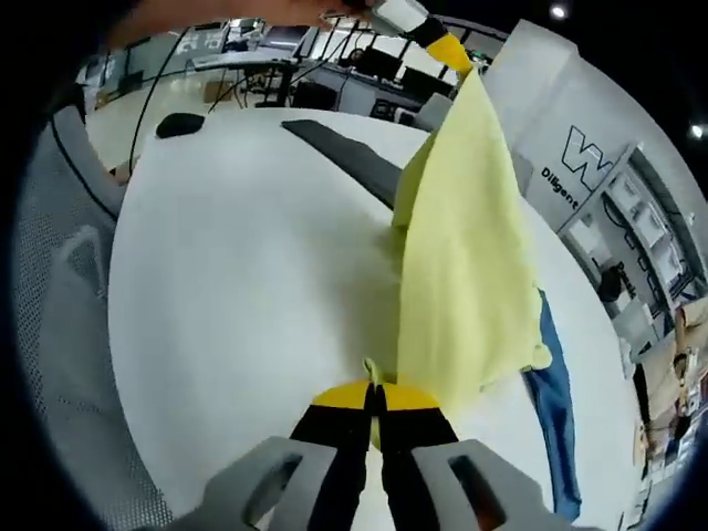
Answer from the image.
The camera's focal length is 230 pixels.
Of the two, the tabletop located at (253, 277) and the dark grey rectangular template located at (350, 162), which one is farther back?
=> The dark grey rectangular template.
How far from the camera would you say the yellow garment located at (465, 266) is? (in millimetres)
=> 160mm.
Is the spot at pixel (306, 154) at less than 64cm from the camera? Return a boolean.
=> True
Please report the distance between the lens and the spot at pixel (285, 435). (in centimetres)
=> 11.1cm.
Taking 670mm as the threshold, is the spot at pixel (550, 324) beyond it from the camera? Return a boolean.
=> False
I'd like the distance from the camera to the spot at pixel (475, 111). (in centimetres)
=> 13.4cm.
